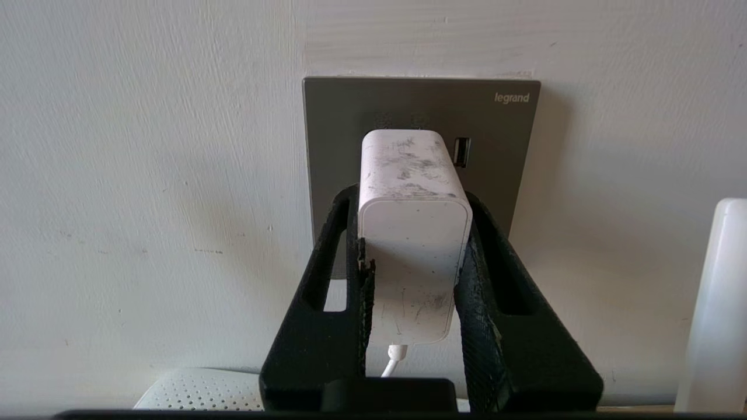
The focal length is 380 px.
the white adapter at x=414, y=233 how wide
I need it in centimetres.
The white adapter at x=414, y=233: about 2.8 centimetres.
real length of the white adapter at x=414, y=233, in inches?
Estimated 2.9 inches.
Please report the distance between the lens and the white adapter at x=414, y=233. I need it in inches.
Approximately 4.0 inches.
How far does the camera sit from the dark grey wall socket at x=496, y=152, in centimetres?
Roughly 15.5 centimetres from the viewpoint.
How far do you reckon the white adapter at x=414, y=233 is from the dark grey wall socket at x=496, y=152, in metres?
Best guess: 0.073 metres.
